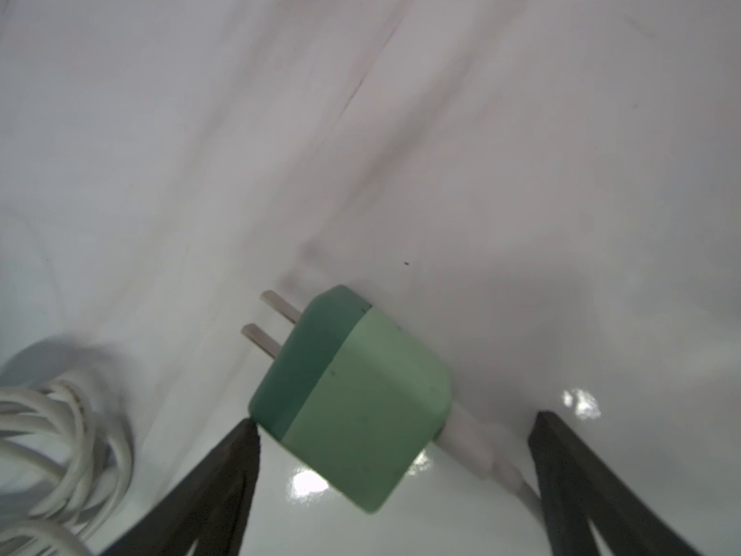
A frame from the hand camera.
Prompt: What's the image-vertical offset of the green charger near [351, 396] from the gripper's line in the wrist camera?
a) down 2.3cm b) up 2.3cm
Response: b

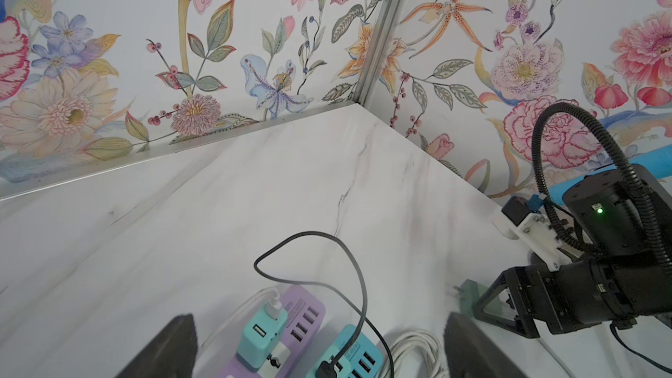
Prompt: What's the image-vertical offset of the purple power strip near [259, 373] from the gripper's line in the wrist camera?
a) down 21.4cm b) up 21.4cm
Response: a

